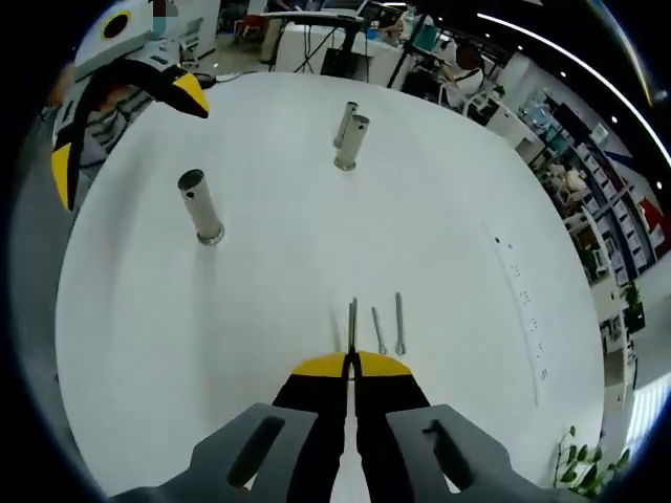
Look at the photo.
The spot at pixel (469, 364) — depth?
about 0.173m
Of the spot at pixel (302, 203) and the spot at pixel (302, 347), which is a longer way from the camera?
the spot at pixel (302, 203)
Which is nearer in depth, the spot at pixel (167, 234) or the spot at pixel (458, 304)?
the spot at pixel (167, 234)
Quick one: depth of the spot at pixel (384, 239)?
about 0.211m
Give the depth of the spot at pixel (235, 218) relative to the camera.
about 0.178m
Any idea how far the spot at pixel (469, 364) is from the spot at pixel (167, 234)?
about 0.306m
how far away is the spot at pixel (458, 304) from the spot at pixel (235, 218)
about 0.228m
